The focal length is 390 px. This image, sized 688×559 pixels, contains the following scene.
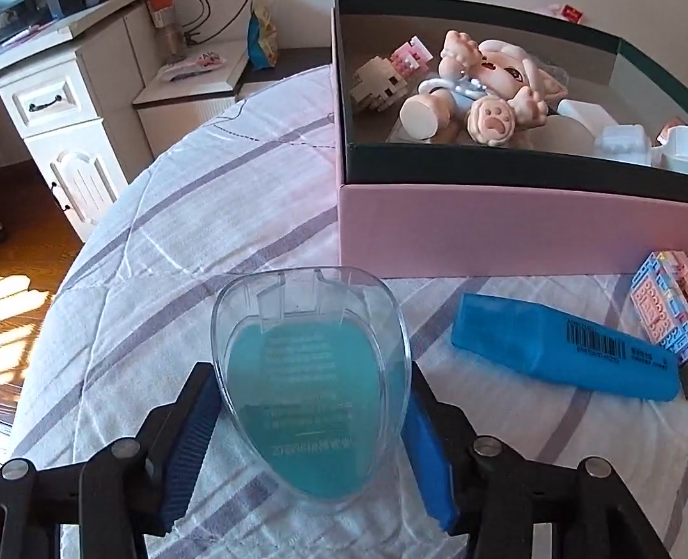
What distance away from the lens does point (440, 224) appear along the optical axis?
0.132m

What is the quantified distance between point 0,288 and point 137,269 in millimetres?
1454

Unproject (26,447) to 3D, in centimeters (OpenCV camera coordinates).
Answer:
(-11.5, 6.4, 10.1)

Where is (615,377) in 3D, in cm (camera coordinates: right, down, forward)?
(9.8, 3.5, 11.4)

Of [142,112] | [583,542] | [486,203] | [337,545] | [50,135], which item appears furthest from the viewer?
[142,112]

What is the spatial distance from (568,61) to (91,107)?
37.30 inches

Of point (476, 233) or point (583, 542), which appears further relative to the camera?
point (476, 233)

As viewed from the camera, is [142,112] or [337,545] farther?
[142,112]

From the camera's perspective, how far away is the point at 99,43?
2.253 feet

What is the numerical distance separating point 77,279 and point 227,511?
0.126m

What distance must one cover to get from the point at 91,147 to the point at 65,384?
0.967 m

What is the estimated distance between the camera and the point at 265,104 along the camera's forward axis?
24.1 cm

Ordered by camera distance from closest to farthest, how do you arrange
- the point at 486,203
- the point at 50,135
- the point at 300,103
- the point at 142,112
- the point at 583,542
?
the point at 583,542 → the point at 486,203 → the point at 300,103 → the point at 50,135 → the point at 142,112

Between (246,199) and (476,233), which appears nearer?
(476,233)

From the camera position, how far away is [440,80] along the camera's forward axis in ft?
0.404

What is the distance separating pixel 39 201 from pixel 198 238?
5.640 ft

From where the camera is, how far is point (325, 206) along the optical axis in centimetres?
17.7

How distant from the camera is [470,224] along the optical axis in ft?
0.435

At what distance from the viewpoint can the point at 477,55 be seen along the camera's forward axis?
0.124 meters

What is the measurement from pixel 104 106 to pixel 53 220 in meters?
0.746

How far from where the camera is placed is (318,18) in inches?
42.28

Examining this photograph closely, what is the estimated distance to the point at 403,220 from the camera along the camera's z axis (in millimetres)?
132

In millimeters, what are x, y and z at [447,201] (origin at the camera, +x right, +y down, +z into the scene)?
(34, -25, 124)
